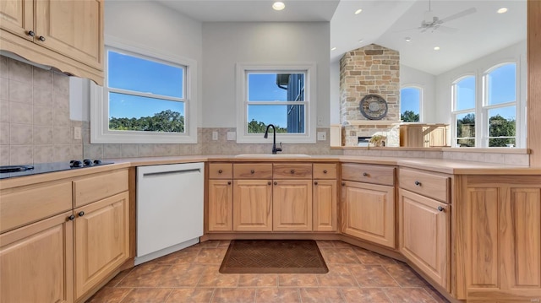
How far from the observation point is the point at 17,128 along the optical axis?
142 cm

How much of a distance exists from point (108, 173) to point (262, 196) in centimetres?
127

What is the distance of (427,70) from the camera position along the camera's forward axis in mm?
7695

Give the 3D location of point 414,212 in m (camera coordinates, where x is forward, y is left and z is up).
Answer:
(1.64, -1.07, -0.45)

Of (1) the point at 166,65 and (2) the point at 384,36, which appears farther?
(2) the point at 384,36

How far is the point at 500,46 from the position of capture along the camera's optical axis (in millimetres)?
5527

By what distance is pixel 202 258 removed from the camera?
1934 mm

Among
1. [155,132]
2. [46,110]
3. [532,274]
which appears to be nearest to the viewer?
[532,274]

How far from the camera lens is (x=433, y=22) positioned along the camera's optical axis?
430 centimetres

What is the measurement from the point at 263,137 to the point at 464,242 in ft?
6.83

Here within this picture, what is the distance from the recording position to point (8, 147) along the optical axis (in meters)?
1.37

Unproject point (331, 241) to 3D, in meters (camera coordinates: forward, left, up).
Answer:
(2.28, -0.63, -0.93)

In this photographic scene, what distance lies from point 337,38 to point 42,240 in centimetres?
609

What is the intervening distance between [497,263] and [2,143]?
302 cm

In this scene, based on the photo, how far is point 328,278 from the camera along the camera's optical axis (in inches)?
65.3

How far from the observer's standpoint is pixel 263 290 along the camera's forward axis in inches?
59.6

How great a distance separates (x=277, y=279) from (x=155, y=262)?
1.05 metres

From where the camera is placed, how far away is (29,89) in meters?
1.48

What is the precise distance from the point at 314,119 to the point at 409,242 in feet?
5.35

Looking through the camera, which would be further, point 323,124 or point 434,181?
point 323,124

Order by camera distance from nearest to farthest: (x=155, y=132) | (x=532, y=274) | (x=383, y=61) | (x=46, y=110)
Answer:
(x=532, y=274) < (x=46, y=110) < (x=155, y=132) < (x=383, y=61)

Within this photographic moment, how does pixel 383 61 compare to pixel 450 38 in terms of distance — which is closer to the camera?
pixel 450 38

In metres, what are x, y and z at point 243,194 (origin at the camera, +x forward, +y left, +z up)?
(2.20, 0.26, -0.43)
